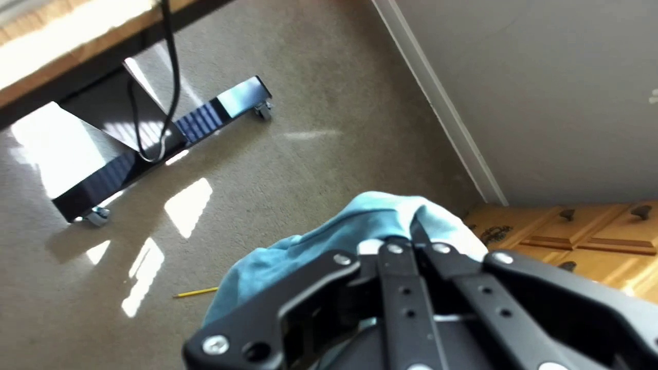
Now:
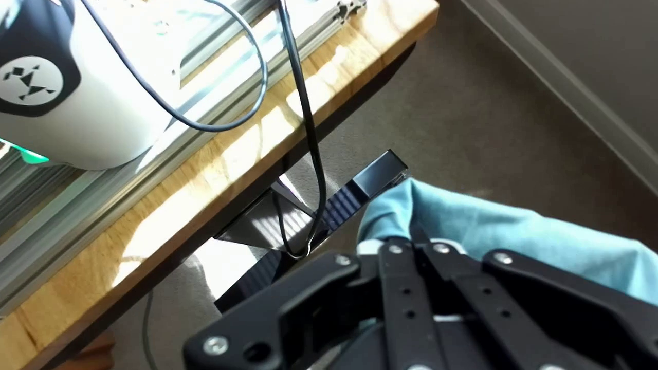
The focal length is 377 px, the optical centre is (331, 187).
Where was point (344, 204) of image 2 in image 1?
[205, 119]
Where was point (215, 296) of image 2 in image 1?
[51, 196]
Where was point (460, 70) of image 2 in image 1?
[333, 18]
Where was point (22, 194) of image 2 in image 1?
out of view
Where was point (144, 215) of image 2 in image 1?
out of view
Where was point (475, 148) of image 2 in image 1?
[334, 92]
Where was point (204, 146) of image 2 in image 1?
[54, 1]
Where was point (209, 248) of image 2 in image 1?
[48, 147]
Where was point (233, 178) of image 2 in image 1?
[84, 38]
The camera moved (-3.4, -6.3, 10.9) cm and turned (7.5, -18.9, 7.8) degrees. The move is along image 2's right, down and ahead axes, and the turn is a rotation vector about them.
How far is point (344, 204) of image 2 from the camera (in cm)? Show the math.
In image 1: (205, 119)
Lens distortion: small
Corrected for the turn = (205, 119) rotated by (-7.5, 18.9, -7.8) degrees = (330, 180)
Shift in y = 180 − 204 = -24 px
Pixels from centre = 180 − 187 = -7 px
Depth = (focal length × move down − pixels from centre × move ahead) / shift = (377 × (-6.3) − (-7) × 10.9) / (-24) = (-2375.1 − (-76.3)) / (-24) = -2298.8 / (-24) = 95.8 cm
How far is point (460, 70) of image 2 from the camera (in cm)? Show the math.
In image 1: (333, 18)
Lens distortion: small
Corrected for the turn = (333, 18) rotated by (-7.5, 18.9, -7.8) degrees = (438, 61)
Shift in x = 438 − 460 = -22 px
Pixels from centre = 438 − 331 = 107 px
Depth = (focal length × move right − pixels from centre × move ahead) / shift = (377 × (-3.4) − 107 × 10.9) / (-22) = (-1281.8 − 1166.3) / (-22) = -2448.1 / (-22) = 111.3 cm
